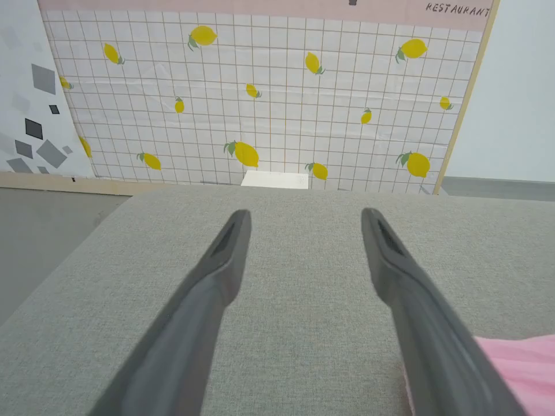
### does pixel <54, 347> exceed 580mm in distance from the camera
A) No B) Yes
A) No

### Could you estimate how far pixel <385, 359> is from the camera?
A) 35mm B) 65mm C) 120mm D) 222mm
D) 222mm

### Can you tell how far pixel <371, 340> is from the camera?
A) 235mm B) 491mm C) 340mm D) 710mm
A) 235mm

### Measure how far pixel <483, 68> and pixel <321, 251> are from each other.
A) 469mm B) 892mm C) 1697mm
B) 892mm

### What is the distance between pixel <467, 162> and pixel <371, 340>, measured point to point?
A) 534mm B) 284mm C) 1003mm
C) 1003mm

